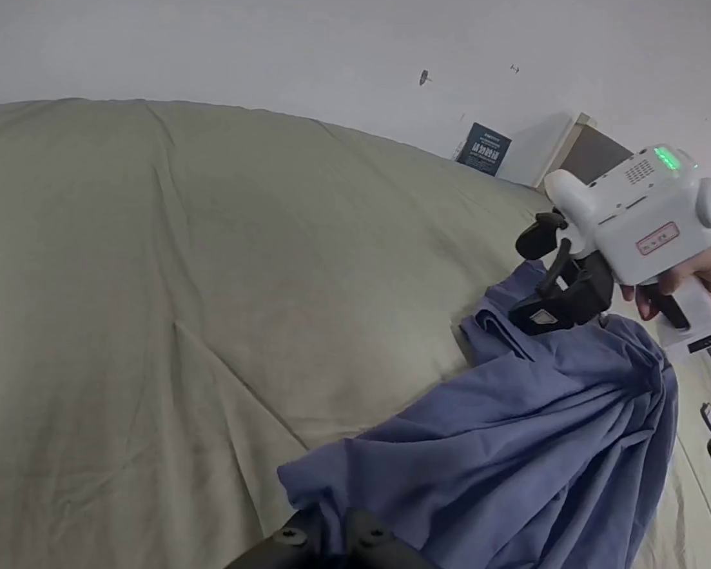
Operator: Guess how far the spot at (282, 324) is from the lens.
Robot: It's 9 in away.
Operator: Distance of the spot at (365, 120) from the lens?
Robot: About 37 in from the camera.
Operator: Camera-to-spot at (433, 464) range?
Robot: It's roughly 7 in from the lens.
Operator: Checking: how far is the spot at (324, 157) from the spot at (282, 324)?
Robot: Estimated: 15 in.
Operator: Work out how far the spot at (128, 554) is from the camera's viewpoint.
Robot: Its depth is about 4 in.
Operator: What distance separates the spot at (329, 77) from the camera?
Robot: Roughly 32 in from the viewpoint.
